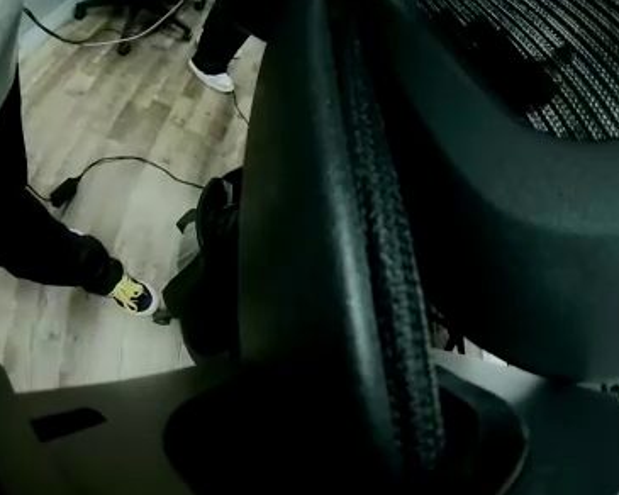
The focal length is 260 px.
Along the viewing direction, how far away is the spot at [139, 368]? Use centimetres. About 75.9 cm
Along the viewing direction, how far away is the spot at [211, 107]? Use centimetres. About 114.9 cm
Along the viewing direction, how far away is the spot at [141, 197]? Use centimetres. About 89.5 cm
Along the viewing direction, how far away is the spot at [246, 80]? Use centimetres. About 131.6 cm
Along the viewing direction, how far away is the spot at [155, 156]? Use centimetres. About 95.1 cm
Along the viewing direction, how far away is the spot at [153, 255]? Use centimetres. About 87.9 cm
